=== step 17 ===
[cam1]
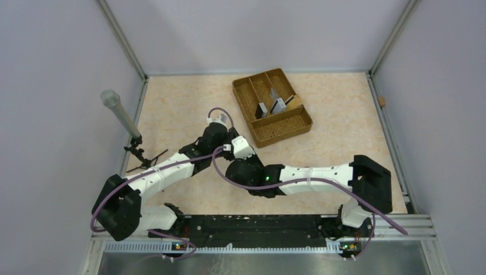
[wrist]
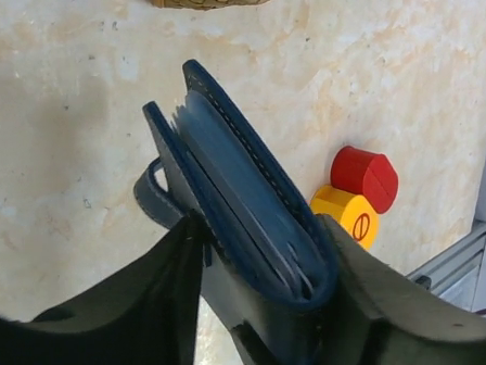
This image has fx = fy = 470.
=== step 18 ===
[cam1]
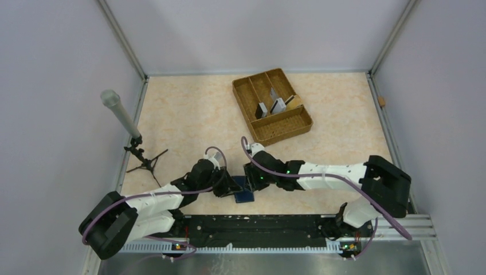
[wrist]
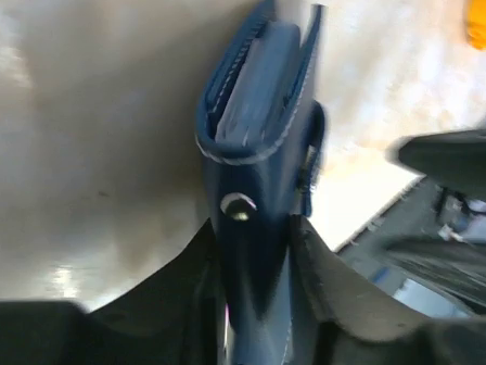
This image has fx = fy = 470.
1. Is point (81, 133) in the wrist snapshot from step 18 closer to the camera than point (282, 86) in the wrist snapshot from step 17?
Yes.
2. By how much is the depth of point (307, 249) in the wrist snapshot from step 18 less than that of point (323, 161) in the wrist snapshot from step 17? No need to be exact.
0.26 meters.
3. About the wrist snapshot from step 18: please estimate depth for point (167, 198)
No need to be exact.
About 0.14 meters.
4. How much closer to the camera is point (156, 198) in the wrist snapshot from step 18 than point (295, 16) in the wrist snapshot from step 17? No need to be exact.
0.16 meters.
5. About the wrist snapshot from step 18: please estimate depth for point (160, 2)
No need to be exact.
About 0.11 meters.
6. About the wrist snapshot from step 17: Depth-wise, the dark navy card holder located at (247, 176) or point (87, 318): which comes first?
Point (87, 318).
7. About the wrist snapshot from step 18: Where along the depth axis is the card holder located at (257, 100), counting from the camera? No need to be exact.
About 0.10 meters.
